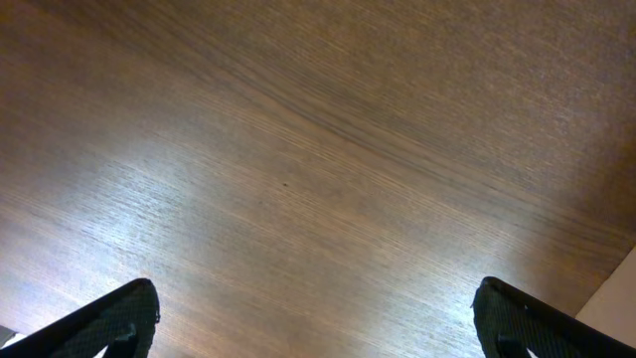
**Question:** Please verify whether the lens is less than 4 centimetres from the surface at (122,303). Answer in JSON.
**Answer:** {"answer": false}

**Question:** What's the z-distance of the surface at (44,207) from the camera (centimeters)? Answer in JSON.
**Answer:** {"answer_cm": 32.4}

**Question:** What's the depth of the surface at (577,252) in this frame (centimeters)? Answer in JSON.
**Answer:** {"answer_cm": 26.3}

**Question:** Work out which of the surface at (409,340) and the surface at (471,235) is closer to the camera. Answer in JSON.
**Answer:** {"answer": "surface at (471,235)"}

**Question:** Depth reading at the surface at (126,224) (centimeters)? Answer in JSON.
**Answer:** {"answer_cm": 31.6}

